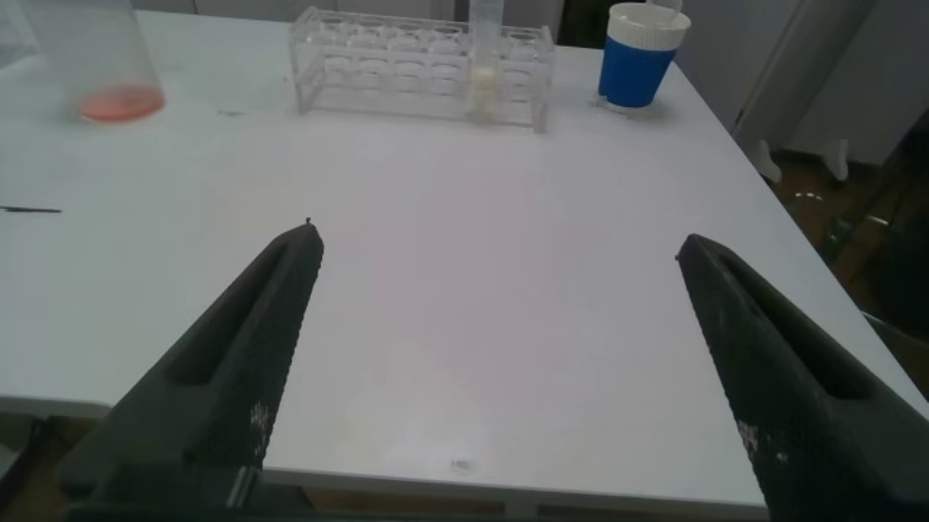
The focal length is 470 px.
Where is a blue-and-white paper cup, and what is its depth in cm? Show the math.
Position in the image: (646, 29)
Opposite edges: (603, 53), (670, 63)
Size in pixels = √((670 − 603)² + (63 − 53)²) = 68 px
Real size ≈ 6.4 cm
Distance from the camera = focal length × real size / size in pixels = 470 × 6.4 / 68 = 44.2 cm
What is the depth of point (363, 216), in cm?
34.7
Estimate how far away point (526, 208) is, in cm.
36.6
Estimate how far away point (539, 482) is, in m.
0.218
